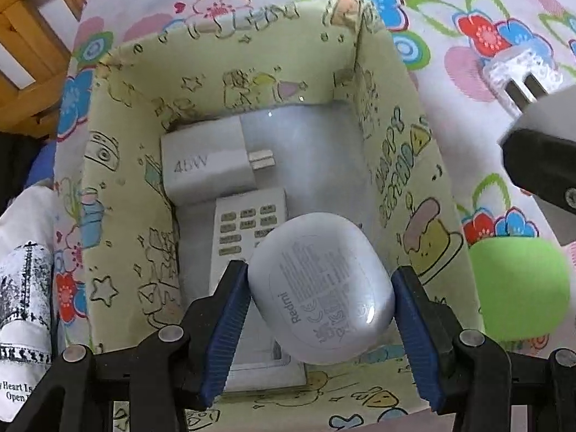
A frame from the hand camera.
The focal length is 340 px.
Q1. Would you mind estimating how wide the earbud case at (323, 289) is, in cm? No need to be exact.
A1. 4 cm

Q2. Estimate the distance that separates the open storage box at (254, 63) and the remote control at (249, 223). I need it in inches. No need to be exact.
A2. 4 in

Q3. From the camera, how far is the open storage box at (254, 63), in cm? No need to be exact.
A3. 19 cm

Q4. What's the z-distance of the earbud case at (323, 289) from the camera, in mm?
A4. 104 mm

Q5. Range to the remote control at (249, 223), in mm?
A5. 187 mm

